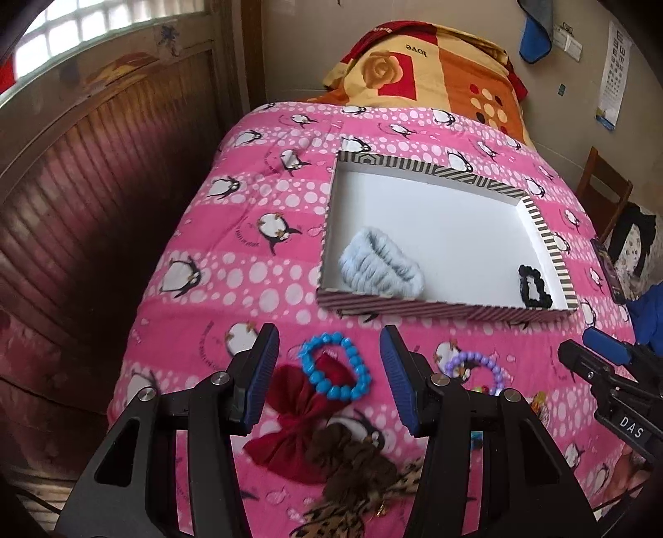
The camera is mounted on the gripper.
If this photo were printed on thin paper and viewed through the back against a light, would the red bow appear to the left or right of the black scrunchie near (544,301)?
Right.

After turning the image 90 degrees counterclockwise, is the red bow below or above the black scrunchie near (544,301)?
Below.

